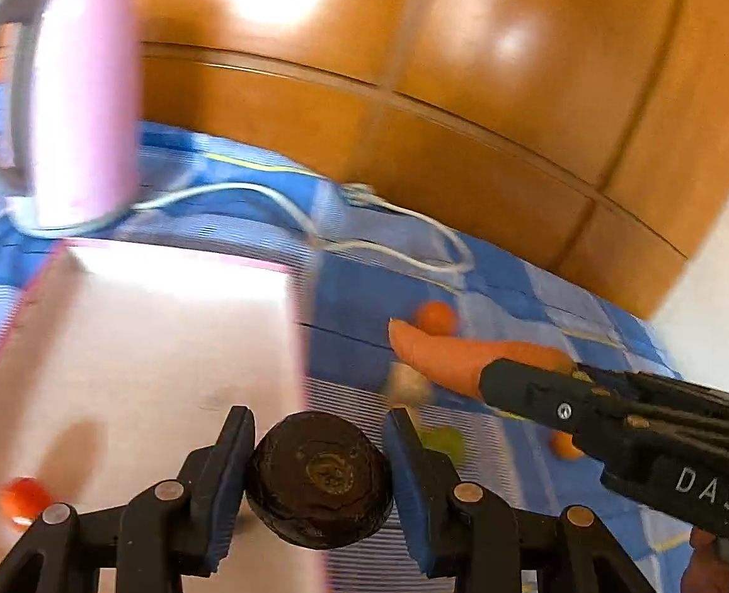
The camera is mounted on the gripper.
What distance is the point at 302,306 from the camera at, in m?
0.321 meters or so.
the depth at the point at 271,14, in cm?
36.6 centimeters from the camera.
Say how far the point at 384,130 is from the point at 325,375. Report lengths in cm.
Looks like 34.7 centimeters.
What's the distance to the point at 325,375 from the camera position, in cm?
Depth: 27.3 centimeters.
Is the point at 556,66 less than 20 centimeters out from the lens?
No.
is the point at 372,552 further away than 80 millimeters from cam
Yes.
